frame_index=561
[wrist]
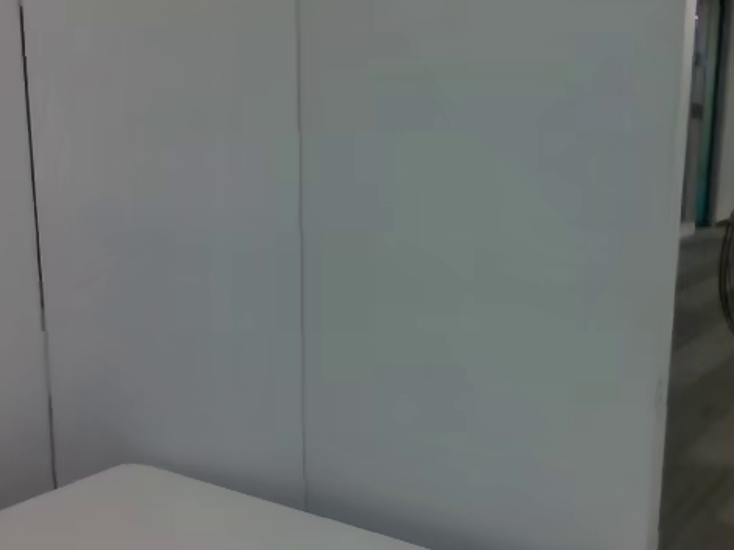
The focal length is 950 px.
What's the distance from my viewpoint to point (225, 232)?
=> 1061 mm.
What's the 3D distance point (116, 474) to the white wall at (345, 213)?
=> 437 mm.
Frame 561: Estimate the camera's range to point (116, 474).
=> 1131 mm.
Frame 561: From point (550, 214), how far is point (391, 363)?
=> 234 mm.
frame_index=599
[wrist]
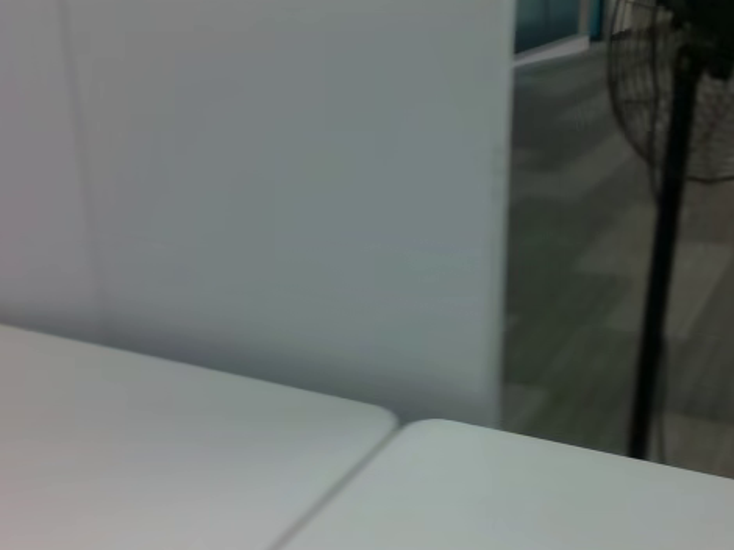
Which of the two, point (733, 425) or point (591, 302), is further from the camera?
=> Point (591, 302).
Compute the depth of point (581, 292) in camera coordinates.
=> 2859 mm.
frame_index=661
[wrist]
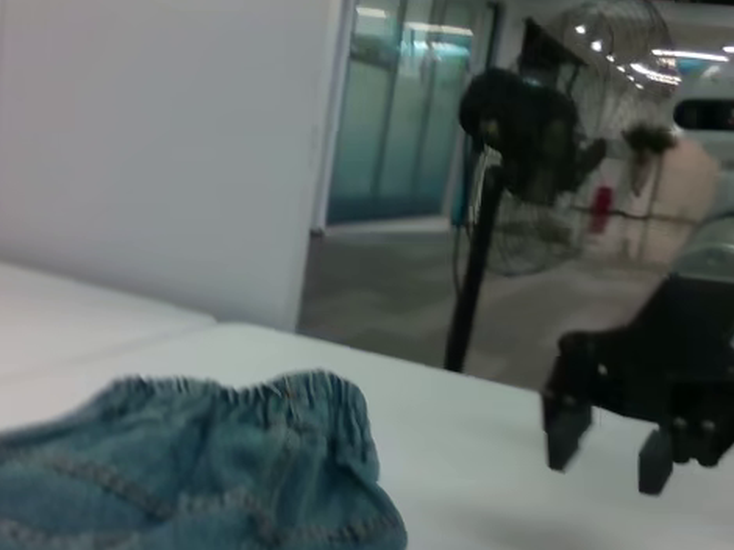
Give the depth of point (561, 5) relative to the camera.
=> 6709 mm.
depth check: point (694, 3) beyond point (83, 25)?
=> Yes.
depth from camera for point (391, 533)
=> 453 mm.
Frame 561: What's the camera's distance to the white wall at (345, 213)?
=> 980 mm.
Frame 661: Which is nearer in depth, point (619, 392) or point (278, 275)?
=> Point (619, 392).
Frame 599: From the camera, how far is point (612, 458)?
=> 650 mm.
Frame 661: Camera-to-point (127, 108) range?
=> 1019 mm.
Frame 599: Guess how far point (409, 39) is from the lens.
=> 681 mm.
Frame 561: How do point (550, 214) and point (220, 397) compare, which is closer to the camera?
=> Point (550, 214).
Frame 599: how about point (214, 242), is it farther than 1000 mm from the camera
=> No.
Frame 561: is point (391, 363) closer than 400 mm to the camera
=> No.
